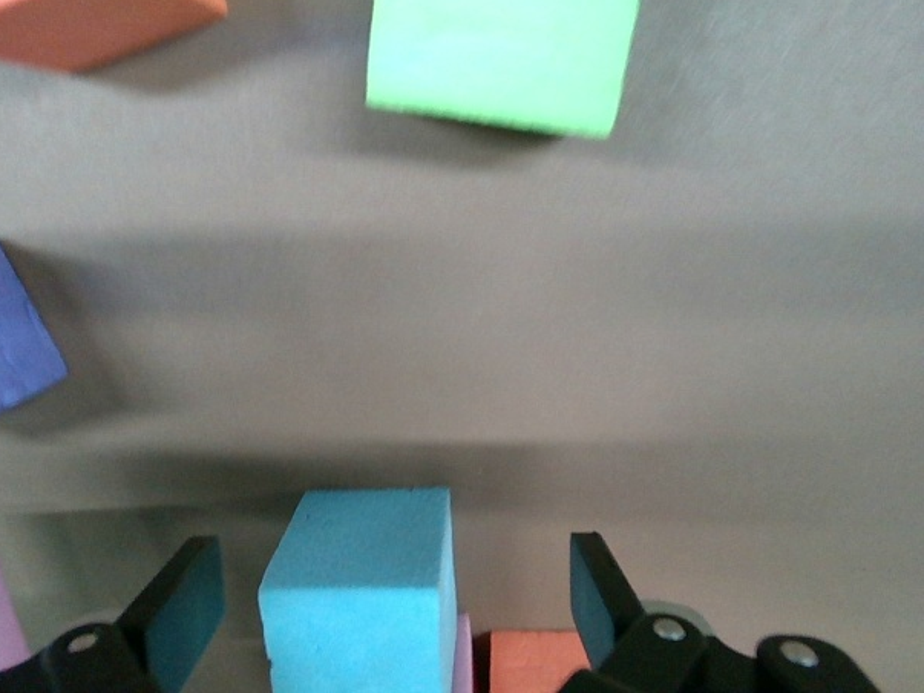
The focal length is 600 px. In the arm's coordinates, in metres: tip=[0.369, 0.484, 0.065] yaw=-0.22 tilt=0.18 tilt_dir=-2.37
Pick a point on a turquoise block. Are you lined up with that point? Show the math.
Turquoise block: at (360, 586)
Spot straight below the gripper: (425, 433)
Error right in the picture ~ -0.013 m
Error up in the picture ~ -0.022 m
Picture right, in the arm's axes = (cos(yaw), sin(yaw)) = (cos(-0.22), sin(-0.22)) = (0.976, -0.218)
Picture up, in the arm's axes = (-sin(yaw), cos(yaw)) = (0.218, 0.976)
Move = error right * picture right + error up * picture up = -0.013 * (0.976, -0.218) + (-0.022) * (0.218, 0.976) = (-0.017, -0.019) m
Goal = tip + move = (0.369, 0.484) + (-0.017, -0.019) = (0.352, 0.465) m
Length of the move = sqrt((-0.017)**2 + (-0.019)**2) = 0.025 m
Lined up (within 0.02 m)? 0.025 >= 0.02, so no
